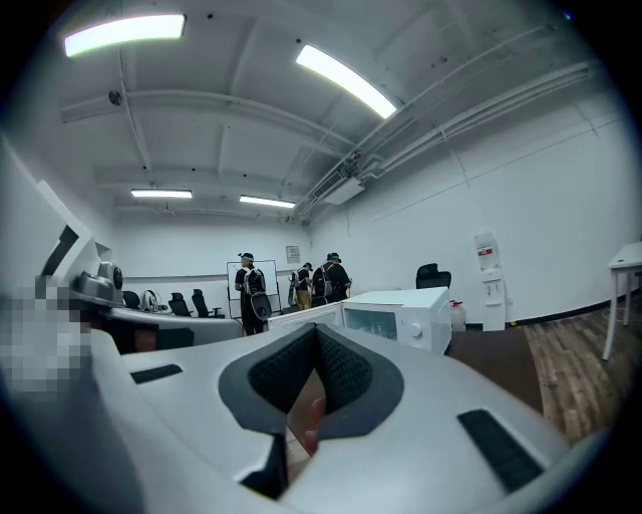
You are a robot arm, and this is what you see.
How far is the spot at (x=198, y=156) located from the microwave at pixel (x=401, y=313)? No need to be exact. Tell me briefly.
Straight line: 12ft.

